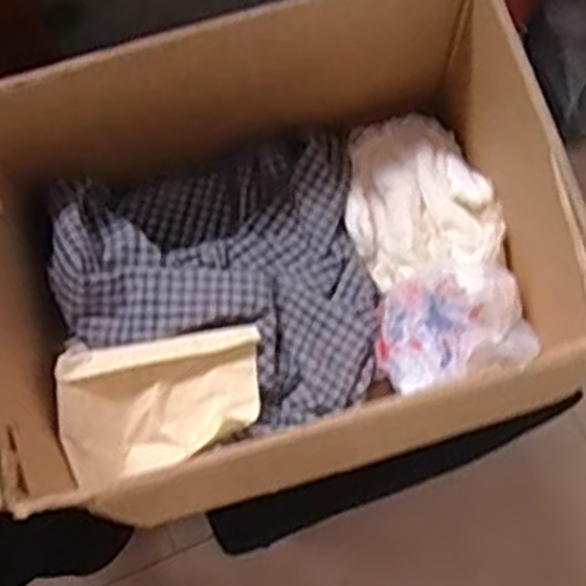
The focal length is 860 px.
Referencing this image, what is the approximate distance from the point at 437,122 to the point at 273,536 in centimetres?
39.5

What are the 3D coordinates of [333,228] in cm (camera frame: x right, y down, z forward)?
(3.4, -5.5, 72.4)

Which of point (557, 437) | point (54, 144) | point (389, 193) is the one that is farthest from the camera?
point (557, 437)

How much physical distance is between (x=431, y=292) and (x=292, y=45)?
21.7 centimetres

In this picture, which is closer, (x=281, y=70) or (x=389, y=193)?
(x=281, y=70)

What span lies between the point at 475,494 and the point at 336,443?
2.253ft

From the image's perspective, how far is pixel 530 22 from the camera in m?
1.242

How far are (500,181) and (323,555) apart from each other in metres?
0.683

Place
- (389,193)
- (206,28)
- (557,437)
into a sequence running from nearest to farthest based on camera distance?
(206,28)
(389,193)
(557,437)

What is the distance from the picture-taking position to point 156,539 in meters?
1.169

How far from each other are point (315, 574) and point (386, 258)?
622mm

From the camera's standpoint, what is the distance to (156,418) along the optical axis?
2.118 feet

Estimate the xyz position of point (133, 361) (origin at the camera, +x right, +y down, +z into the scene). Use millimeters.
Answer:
(-116, 50, 627)

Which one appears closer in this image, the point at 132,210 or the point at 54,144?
the point at 54,144

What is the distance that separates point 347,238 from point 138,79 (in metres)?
0.229

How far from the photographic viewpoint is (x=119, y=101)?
0.609 metres

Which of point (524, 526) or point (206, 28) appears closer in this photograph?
point (206, 28)

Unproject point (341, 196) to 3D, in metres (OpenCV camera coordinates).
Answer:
(0.041, -0.082, 0.726)

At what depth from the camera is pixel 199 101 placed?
64.8 centimetres

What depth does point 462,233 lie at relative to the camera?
2.204 ft

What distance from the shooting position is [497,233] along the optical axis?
26.49 inches

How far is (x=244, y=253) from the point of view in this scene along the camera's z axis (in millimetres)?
726

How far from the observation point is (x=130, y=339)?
634mm
